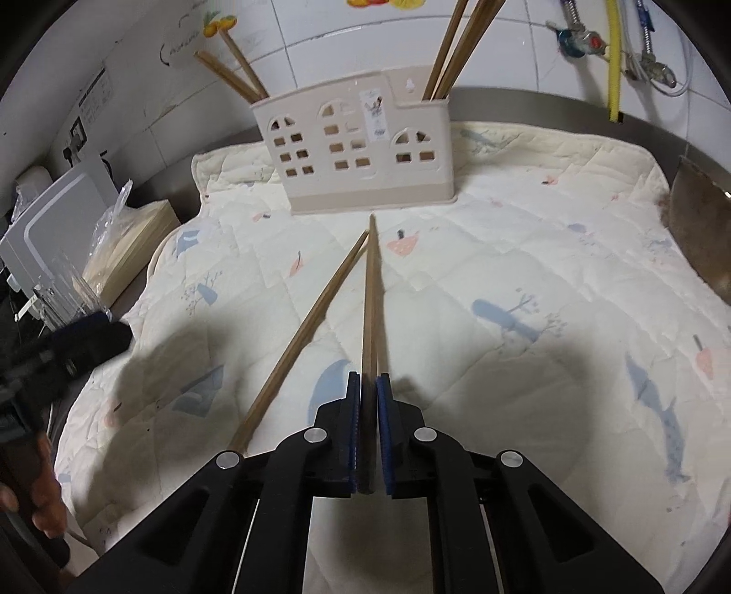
Comparing pixel (574,487) and pixel (292,281), the smaller distance from the camera belongs to pixel (574,487).
From the lens, pixel (496,414) is about 12 cm away.
The range from the camera to pixel (463,160) is 30 cm.
Judging by eye, pixel (273,159) is 27 cm from the camera.
Seen from the camera, pixel (287,190) lies at a depth of 29 cm.
From the viewpoint of this photo, pixel (494,107) is 25 cm away.
The actual distance between pixel (273,159) and pixel (496,414) is close to 31 cm.
